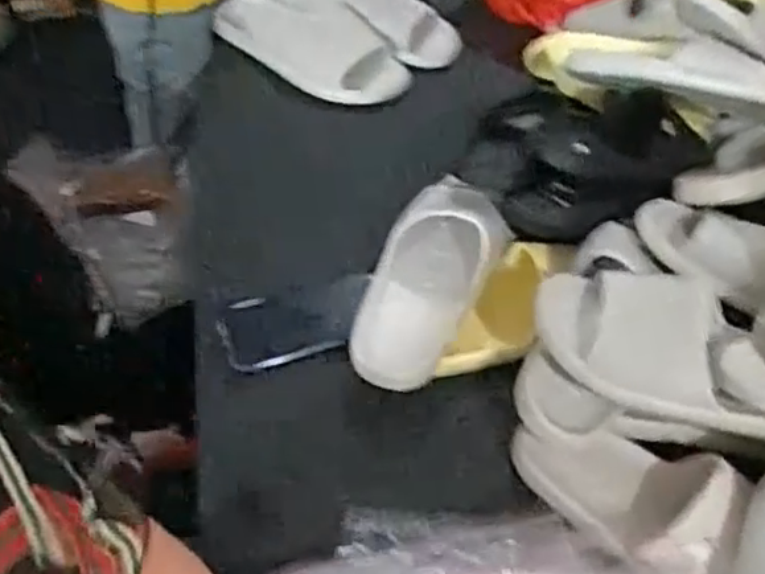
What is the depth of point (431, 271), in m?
0.767
